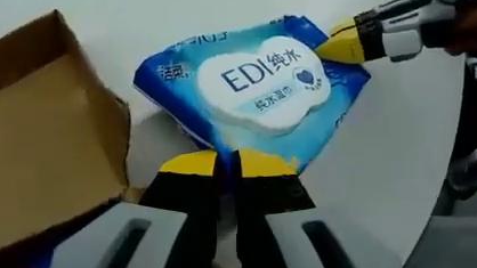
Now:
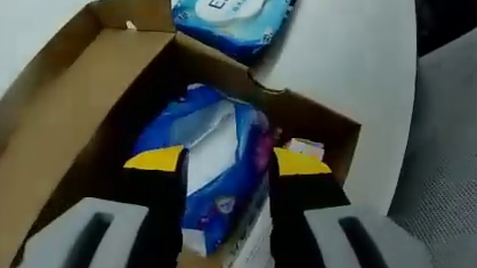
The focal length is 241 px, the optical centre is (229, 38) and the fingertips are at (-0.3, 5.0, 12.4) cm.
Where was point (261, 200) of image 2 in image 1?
out of view
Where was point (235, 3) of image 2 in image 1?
[264, 96]
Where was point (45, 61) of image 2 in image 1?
out of view
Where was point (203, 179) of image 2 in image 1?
out of view
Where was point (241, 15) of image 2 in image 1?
[264, 120]
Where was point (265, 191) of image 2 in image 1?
out of view
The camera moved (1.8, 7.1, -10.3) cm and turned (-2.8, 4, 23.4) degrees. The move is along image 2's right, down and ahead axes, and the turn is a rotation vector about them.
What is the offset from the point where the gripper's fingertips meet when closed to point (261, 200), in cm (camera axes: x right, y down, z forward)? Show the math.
Match in image 1: out of view, so can't triangulate
Depth ≈ 14.7 cm
Right of the camera ≈ 2.4 cm
Down from the camera ≈ 11.9 cm
Offset = (right, down, depth) − fingertips = (2.4, 11.9, 14.7) − (-0.3, 5.0, 12.4) = (2.7, 6.9, 2.3) cm
Between the fingers? no
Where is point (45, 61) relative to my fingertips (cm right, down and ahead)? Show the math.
Match in image 1: out of view, so can't triangulate
Depth ≈ 21.4 cm
Right of the camera ≈ -20.9 cm
Down from the camera ≈ 2.5 cm
Offset = (right, down, depth) − fingertips = (-20.9, 2.5, 21.4) − (-0.3, 5.0, 12.4) = (-20.6, -2.5, 9.0) cm
Between the fingers? no
